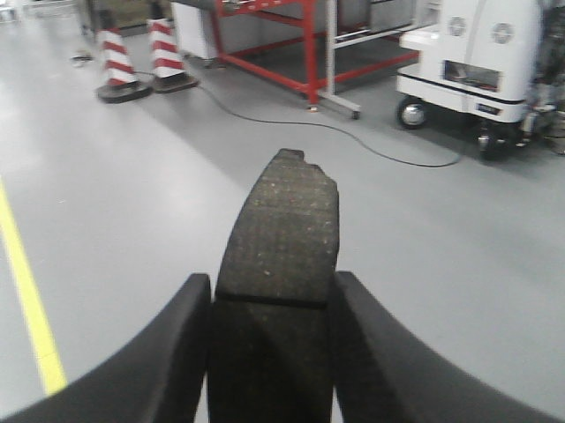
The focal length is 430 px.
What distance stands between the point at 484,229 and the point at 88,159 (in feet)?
6.687

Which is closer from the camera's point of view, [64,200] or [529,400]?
[529,400]

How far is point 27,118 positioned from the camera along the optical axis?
3.062m

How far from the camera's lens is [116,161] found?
2427 mm

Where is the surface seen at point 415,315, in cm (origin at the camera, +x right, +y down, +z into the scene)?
(45.4, 39.2, 139.4)

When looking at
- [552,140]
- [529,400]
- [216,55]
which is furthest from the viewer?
[216,55]

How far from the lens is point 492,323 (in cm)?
134.7

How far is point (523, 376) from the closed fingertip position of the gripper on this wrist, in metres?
1.349

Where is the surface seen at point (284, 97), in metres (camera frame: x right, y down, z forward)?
(0.088, -0.686, 3.146)

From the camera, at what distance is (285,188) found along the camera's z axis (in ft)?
0.454

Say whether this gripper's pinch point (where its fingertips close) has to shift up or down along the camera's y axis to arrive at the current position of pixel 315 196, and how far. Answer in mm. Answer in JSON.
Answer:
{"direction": "up", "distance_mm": 29}

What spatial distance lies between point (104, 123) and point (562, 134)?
8.936 ft

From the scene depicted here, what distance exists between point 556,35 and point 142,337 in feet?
7.901

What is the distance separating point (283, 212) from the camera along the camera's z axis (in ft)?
0.427

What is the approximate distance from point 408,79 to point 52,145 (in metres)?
2.120

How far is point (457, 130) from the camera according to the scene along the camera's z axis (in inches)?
94.87

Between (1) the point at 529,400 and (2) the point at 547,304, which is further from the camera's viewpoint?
(2) the point at 547,304

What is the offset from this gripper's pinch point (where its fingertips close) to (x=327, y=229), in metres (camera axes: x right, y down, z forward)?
(0.016, -0.019, 0.005)

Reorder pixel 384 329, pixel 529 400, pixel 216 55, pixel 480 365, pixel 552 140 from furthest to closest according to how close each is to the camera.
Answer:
pixel 216 55 → pixel 552 140 → pixel 480 365 → pixel 529 400 → pixel 384 329

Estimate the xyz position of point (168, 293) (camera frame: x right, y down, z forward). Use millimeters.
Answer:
(-365, 354, 1531)

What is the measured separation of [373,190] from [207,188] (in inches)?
31.45

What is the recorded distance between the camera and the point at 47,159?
8.193 ft

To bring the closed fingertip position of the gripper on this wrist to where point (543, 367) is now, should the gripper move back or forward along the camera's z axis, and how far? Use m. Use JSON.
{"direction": "forward", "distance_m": 1.086}

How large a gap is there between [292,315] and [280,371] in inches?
0.56

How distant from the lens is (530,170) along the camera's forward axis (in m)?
2.097

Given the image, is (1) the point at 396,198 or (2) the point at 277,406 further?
(1) the point at 396,198

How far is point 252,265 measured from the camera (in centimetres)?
11.6
